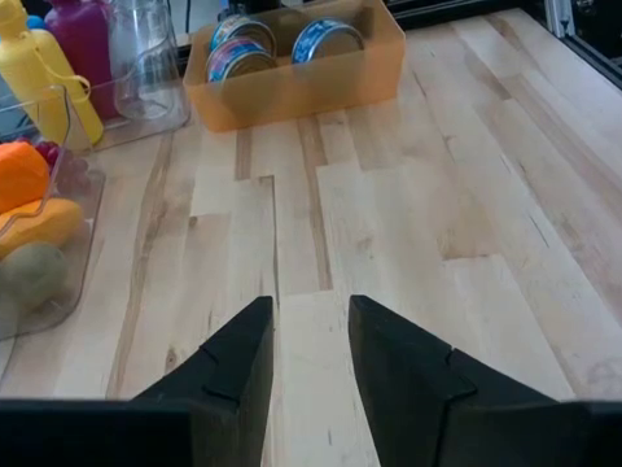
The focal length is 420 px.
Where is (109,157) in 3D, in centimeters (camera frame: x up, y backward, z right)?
(9.6, -51.0, -25.5)

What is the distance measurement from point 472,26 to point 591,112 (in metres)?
0.242

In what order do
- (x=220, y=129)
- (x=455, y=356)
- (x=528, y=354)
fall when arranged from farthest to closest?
(x=220, y=129), (x=528, y=354), (x=455, y=356)

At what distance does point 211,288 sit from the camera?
0.346 m

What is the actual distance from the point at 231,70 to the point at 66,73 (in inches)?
7.65

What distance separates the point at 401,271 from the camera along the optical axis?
0.334 meters

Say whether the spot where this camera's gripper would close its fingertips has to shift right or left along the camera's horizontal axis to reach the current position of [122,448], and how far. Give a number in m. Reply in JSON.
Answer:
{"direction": "left", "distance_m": 0.016}

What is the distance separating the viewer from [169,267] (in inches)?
14.48

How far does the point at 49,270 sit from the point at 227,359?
33.2 cm

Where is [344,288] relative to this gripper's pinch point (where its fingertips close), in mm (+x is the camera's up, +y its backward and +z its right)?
(-23, -220, 24)

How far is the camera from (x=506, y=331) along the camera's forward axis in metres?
0.289

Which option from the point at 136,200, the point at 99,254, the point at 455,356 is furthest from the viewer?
the point at 136,200

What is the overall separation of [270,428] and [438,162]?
11.24 inches

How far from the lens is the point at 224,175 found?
448 millimetres

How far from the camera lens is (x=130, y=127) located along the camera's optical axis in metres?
0.542

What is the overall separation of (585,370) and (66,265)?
39.3 centimetres

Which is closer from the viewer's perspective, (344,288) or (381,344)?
(381,344)

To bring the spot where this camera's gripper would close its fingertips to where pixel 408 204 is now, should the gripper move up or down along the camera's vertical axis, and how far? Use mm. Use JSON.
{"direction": "up", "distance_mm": 46}

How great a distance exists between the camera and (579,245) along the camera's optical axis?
0.329m

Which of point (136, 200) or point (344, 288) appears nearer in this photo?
point (344, 288)

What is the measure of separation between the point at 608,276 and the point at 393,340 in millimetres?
297

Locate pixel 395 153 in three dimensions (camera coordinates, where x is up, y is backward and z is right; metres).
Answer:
(0.081, -0.434, 0.084)

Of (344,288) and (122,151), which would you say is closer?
(344,288)

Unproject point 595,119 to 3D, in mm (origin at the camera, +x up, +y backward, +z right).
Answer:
(109, -426, 271)

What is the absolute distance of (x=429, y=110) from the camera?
47.7 cm

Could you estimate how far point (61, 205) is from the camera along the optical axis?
0.386 metres

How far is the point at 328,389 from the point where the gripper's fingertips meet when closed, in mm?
186
